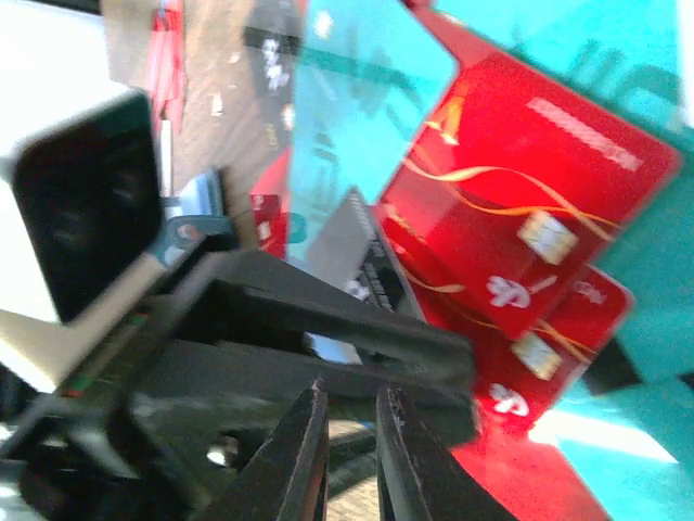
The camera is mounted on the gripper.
Along the camera's viewing axis, the spot at <464, 70> is eleven centimetres out.
Looking through the camera, the spot at <39, 306> is about eight centimetres away.
The distance from the camera to the spot at <416, 266> is fourteen centimetres.
The spot at <238, 32> sits twenty-four centimetres from the camera.
